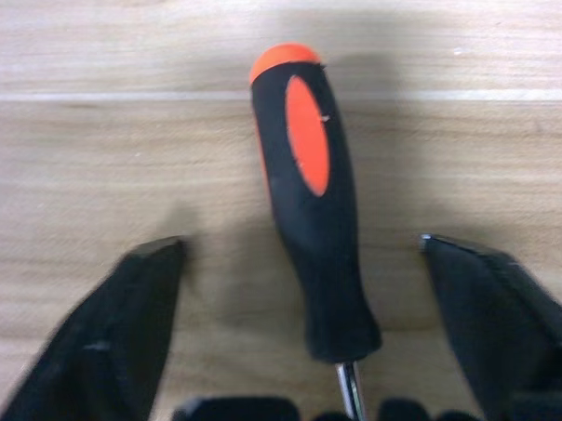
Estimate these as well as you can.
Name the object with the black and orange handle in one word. screwdriver
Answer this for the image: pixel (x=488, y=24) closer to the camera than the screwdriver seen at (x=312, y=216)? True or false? false
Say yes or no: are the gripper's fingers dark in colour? Yes, they are dark.
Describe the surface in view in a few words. light wood-grain surface
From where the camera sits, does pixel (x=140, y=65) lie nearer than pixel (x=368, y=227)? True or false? false
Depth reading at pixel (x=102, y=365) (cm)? It's 6.1 centimetres away.
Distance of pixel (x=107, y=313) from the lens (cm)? That's 6.5 centimetres.
